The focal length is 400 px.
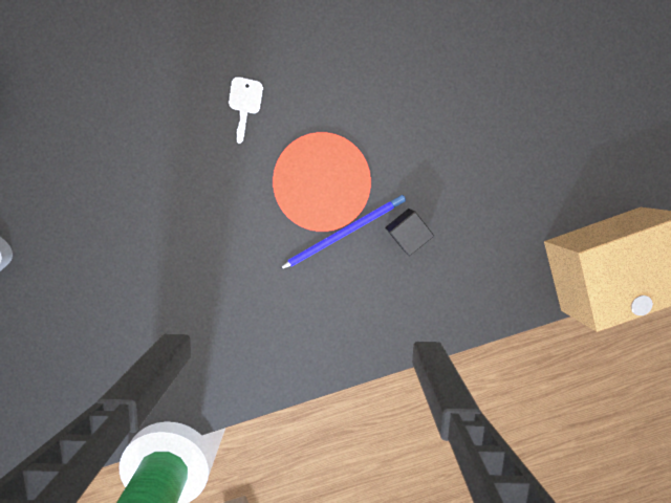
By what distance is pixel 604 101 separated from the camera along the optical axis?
1.225 feet

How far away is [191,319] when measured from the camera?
401 millimetres

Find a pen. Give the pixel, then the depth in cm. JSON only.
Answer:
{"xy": [345, 231], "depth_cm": 38.2}

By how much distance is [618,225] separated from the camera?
14.59 inches

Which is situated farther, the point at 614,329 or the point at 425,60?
the point at 614,329

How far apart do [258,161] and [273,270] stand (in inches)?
4.14

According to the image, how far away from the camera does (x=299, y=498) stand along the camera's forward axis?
4.823 feet

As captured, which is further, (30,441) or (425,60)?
(30,441)

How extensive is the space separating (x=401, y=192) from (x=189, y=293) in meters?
0.229

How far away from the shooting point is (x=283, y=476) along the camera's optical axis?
1.448 metres

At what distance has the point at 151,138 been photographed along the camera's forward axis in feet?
1.193

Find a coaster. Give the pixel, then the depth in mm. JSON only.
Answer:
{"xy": [321, 181], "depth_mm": 374}

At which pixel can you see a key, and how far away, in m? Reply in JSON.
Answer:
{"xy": [244, 101], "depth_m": 0.358}

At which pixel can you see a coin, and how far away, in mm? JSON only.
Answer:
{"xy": [641, 305], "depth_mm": 355}

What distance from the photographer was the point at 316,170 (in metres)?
0.372

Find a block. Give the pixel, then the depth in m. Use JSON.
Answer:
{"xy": [409, 232], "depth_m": 0.361}

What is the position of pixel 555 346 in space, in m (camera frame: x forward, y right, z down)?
(1.385, 0.759, 0.328)

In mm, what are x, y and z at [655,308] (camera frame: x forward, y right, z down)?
(358, 286, 51)

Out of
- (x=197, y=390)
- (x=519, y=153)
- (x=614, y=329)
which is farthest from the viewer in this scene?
(x=614, y=329)

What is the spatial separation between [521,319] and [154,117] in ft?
1.335

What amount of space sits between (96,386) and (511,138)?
0.478 meters

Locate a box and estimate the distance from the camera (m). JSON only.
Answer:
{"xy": [613, 266], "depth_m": 0.348}

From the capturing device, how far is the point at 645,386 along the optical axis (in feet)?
4.699
